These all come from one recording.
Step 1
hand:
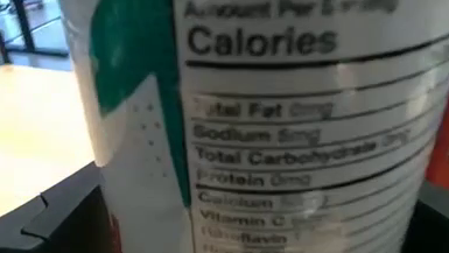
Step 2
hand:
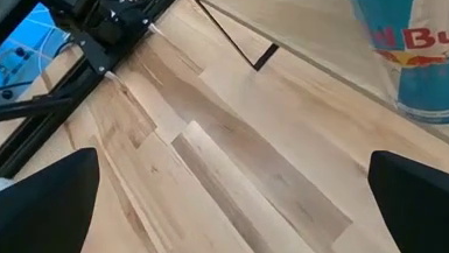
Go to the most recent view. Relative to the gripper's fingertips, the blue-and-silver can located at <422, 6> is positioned 61 mm right, 41 mm up and 32 mm forward.
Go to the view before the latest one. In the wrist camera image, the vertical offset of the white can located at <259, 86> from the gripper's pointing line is 41 mm up.
